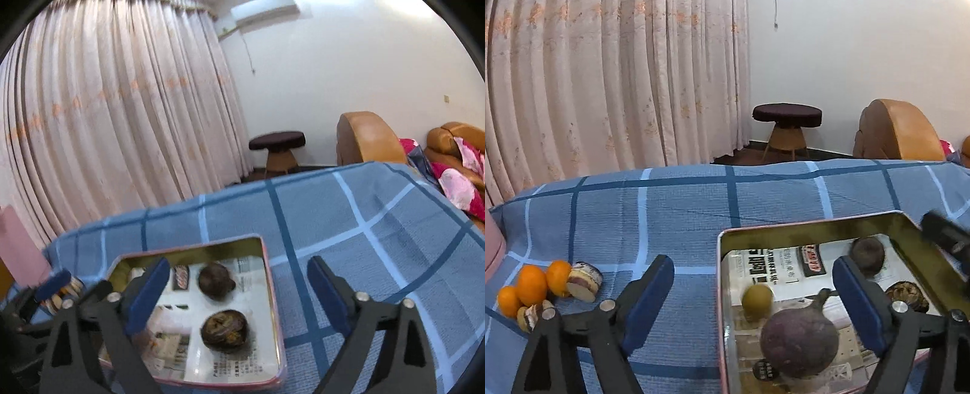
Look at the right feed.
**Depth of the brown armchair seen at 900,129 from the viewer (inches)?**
I'd say 34 in.

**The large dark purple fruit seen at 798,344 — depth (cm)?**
10 cm or so.

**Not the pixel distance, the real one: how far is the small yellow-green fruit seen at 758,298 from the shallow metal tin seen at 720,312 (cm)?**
About 4 cm apart.

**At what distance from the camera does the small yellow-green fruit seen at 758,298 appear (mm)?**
Estimated at 162 mm.

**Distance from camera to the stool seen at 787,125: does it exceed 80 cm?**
yes

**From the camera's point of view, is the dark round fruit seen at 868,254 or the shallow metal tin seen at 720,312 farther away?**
The more distant is the dark round fruit.

